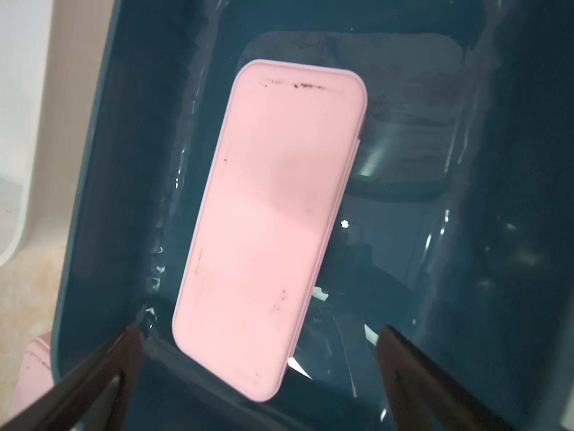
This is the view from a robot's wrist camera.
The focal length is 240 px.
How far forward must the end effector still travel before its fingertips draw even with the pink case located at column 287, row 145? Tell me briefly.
82 millimeters forward.
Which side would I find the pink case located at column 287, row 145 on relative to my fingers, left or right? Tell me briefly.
Right, judging by the image.
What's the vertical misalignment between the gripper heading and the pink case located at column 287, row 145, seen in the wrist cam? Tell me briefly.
I'd say 53 millimeters up.
